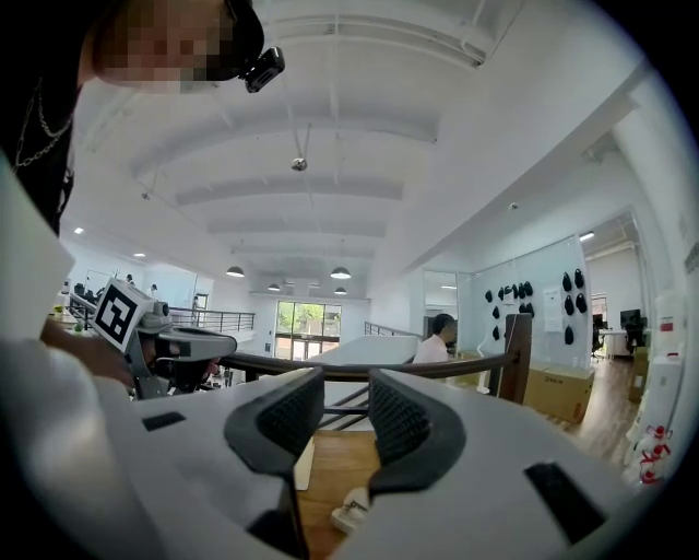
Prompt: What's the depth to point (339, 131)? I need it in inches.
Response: Close to 65.8 inches.

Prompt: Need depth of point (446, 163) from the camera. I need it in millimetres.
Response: Estimated at 1490 millimetres.

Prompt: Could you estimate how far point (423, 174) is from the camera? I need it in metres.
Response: Looks like 2.080 metres.

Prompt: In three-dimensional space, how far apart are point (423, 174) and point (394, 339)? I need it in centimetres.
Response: Around 244.5 centimetres.

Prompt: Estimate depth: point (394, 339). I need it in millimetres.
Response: Point (394, 339) sits about 2164 millimetres away.

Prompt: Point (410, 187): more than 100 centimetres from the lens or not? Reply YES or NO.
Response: YES

